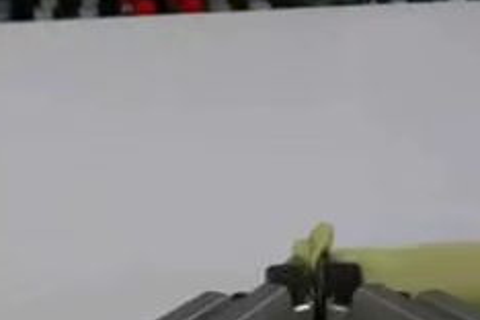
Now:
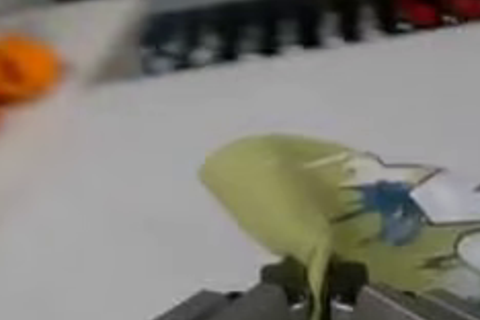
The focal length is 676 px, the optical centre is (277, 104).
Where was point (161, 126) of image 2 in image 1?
out of view
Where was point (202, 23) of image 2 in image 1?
out of view
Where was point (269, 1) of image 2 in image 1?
out of view
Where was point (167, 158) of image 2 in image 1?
out of view
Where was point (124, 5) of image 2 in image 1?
out of view
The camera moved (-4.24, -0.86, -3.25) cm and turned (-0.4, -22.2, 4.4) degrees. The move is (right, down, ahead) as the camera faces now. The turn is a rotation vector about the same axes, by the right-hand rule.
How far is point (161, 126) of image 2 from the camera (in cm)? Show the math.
In image 1: out of view, so can't triangulate
Depth ≈ 53.3 cm
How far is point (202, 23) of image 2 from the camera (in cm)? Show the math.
In image 1: out of view, so can't triangulate
Depth ≈ 129.0 cm
